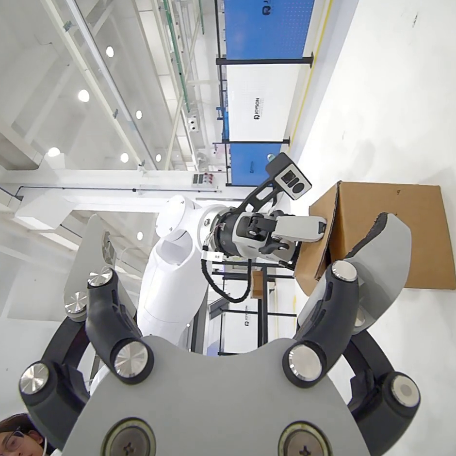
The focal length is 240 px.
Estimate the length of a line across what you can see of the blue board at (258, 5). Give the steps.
Actual span ≈ 83.1 cm
Opposite edges: (224, 5), (313, 5)
Span in pixels = 313 - 224 = 89 px
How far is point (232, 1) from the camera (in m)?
2.10
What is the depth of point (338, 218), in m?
0.18
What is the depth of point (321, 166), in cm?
48.9
